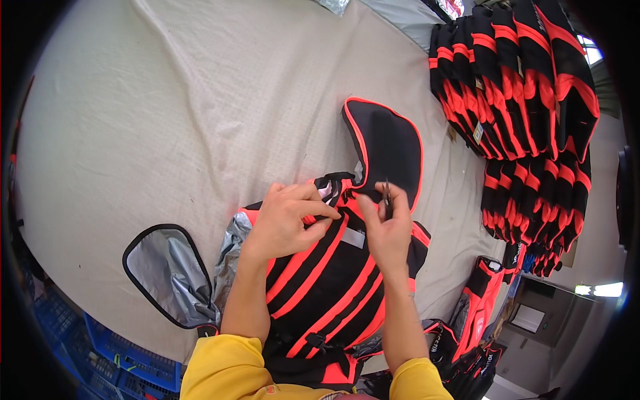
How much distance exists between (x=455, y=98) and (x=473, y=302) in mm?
799

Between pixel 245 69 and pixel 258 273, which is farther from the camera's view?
pixel 245 69

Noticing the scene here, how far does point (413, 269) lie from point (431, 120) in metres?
0.458

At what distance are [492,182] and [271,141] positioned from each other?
89.7 cm

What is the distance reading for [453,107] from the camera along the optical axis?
514 millimetres

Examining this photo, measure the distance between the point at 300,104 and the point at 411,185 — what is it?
330mm

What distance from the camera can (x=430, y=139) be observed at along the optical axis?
54.8 cm

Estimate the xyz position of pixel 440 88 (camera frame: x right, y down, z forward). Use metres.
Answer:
(0.404, -0.366, 0.522)

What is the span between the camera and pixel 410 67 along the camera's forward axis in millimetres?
512

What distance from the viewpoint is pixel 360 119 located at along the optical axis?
0.375m

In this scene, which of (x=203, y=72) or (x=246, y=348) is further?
(x=203, y=72)

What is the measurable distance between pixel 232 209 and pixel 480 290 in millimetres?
1026

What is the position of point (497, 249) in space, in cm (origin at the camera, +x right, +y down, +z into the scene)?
(106.8, 30.8, 84.7)

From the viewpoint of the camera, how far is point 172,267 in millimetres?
324

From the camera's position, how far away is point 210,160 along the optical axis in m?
0.342

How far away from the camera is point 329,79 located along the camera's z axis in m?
0.417

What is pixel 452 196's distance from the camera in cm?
61.2

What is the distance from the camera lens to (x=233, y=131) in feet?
1.183

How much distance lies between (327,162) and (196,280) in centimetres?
37.1

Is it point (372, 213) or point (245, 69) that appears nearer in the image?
point (372, 213)

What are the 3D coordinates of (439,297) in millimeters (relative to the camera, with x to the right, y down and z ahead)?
(468, 391, 633)
